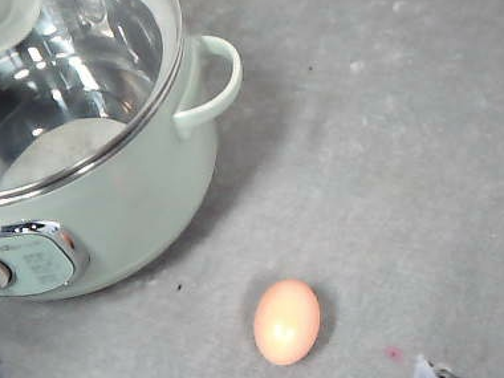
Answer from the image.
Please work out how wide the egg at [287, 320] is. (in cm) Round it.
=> around 4 cm
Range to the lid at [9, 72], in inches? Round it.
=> around 19 in
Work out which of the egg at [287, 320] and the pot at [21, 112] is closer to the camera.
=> the egg
